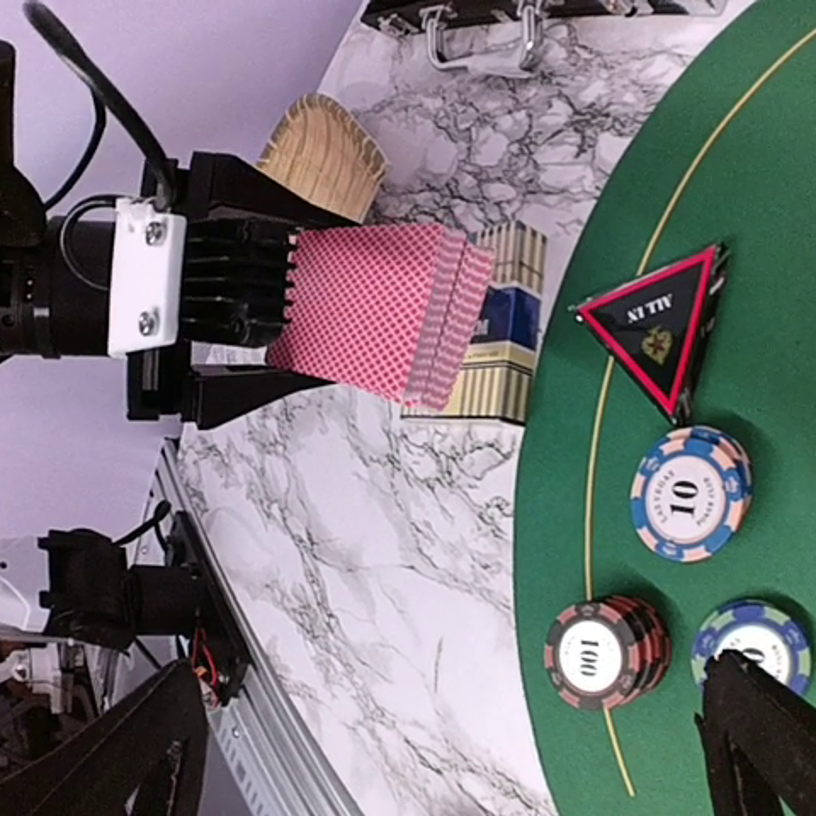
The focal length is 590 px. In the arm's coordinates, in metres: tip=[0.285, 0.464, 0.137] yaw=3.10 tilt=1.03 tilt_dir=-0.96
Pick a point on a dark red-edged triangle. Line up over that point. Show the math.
Dark red-edged triangle: at (655, 322)
Going straight down, the gripper lands at: (702, 630)
Error right in the image ~ -0.005 m
Error up in the image ~ 0.109 m
Image right, in the arm's axes = (cos(yaw), sin(yaw)) = (cos(3.10), sin(3.10)) = (-0.999, 0.042)
Image up, in the arm's axes = (-sin(yaw), cos(yaw)) = (-0.042, -0.999)
Move = error right * image right + error up * image up = -0.005 * (-0.999, 0.042) + 0.109 * (-0.042, -0.999) = (0.000, -0.109) m
Target = tip + move = (0.285, 0.464) + (0.000, -0.109) = (0.285, 0.355) m
Length of the move = sqrt(0.000**2 + (-0.109)**2) = 0.109 m
Already lined up (within 0.02 m)? 0.109 >= 0.02, so no
